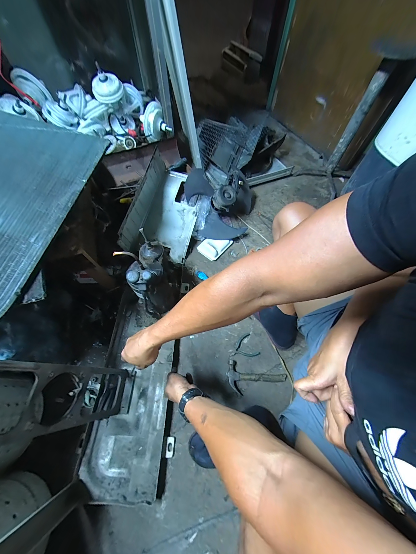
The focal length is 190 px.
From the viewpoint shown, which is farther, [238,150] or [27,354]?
[238,150]

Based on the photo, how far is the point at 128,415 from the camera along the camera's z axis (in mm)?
627

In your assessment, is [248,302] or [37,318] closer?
[248,302]

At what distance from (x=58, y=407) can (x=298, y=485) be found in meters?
0.776

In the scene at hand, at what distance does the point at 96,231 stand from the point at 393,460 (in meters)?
0.806

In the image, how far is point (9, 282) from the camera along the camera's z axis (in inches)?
16.69

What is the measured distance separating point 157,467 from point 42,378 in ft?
1.445

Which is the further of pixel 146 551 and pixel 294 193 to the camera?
pixel 294 193

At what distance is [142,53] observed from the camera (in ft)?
3.108

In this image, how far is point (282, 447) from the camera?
273 millimetres

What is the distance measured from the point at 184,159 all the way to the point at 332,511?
1.243 metres

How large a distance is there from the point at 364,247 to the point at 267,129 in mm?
1422

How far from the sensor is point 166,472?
0.576 m

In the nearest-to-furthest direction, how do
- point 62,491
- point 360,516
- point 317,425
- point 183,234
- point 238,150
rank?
point 360,516 → point 317,425 → point 62,491 → point 183,234 → point 238,150

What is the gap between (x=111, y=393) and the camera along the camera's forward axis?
0.647 metres

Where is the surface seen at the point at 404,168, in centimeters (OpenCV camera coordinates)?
(16.4, -9.1, 15.8)

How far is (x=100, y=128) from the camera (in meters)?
0.965

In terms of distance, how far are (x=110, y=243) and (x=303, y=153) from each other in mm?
1522

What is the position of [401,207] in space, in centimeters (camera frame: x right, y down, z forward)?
(15.4, -5.6, 15.1)

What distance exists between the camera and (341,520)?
0.563 ft

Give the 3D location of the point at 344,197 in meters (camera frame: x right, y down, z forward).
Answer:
(0.146, -0.085, 0.203)

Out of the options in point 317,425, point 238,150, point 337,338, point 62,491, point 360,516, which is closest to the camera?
point 360,516

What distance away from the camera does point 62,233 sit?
52.6 centimetres
